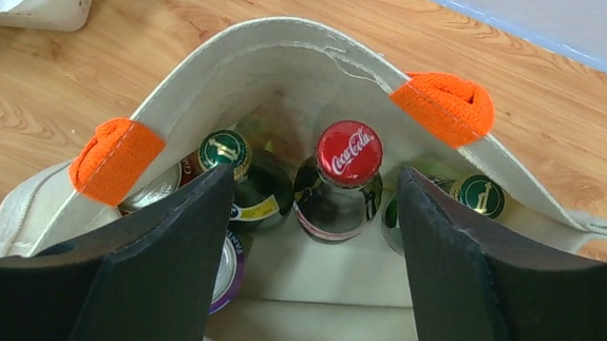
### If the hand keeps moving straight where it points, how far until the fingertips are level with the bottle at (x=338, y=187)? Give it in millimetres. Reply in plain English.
10 millimeters.

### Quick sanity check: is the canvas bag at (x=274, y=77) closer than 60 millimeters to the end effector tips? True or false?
false

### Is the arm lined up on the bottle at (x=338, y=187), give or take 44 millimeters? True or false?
true

